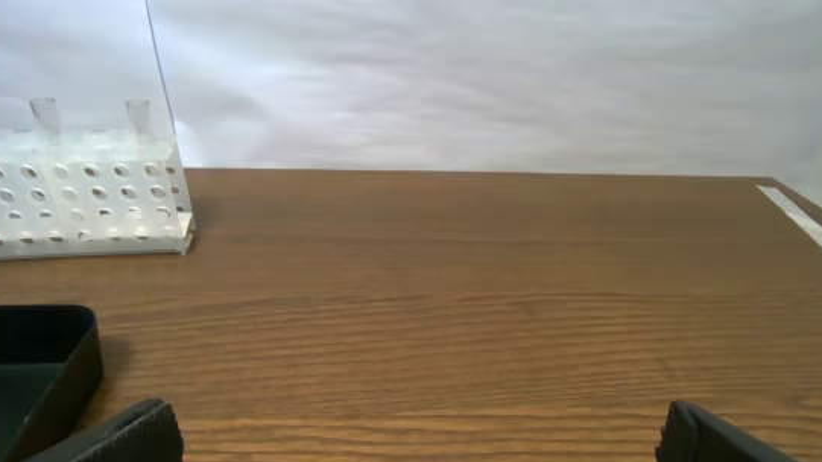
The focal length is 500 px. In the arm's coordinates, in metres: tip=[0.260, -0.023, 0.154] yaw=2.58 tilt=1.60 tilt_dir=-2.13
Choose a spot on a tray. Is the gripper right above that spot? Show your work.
Tray: pixel (26, 357)
Spot straight below the gripper: below the picture
Offset right in the picture ≈ -0.255 m
Offset up in the picture ≈ 0.152 m
Picture right, in the arm's axes = (cos(yaw), sin(yaw)) = (cos(2.58), sin(2.58)) = (-0.846, 0.533)
Picture up, in the arm's axes = (-sin(yaw), cos(yaw)) = (-0.533, -0.846)
Move = offset right × picture right + offset up × picture up = -0.255 × (-0.846, 0.533) + 0.152 × (-0.533, -0.846) = (0.135, -0.265) m
Target = tip + move = (0.260, -0.023) + (0.135, -0.265) = (0.395, -0.288) m
Length of the move = √(0.135² + (-0.265)²) = 0.297 m
Lined up (within 0.02 m)? 0.297 ≥ 0.02, so no
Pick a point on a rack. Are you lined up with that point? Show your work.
Rack: pixel (66, 198)
Spot straight below the gripper: below the picture
Offset right in the picture ≈ -0.301 m
Offset up in the picture ≈ 0.282 m
Picture right, in the arm's axes = (cos(yaw), sin(yaw)) = (cos(2.58), sin(2.58)) = (-0.846, 0.533)
Picture up, in the arm's axes = (-sin(yaw), cos(yaw)) = (-0.533, -0.846)
Move = offset right × picture right + offset up × picture up = -0.301 × (-0.846, 0.533) + 0.282 × (-0.533, -0.846) = (0.104, -0.399) m
Target = tip + move = (0.260, -0.023) + (0.104, -0.399) = (0.364, -0.422) m
Length of the move = √(0.104² + (-0.399)²) = 0.412 m
Lined up (within 0.02 m)? 0.412 ≥ 0.02, so no
